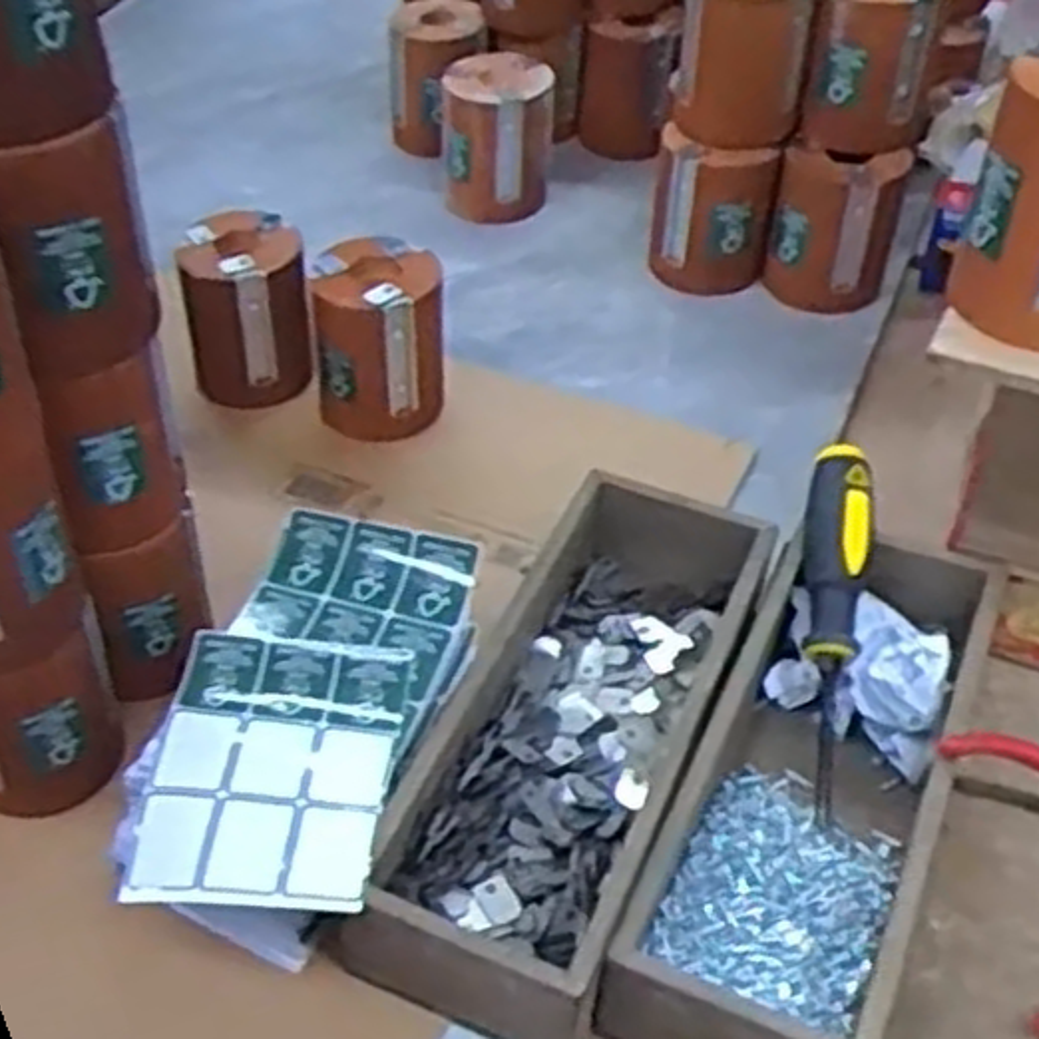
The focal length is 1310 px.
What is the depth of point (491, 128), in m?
0.959
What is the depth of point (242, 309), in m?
0.818
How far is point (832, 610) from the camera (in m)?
0.620
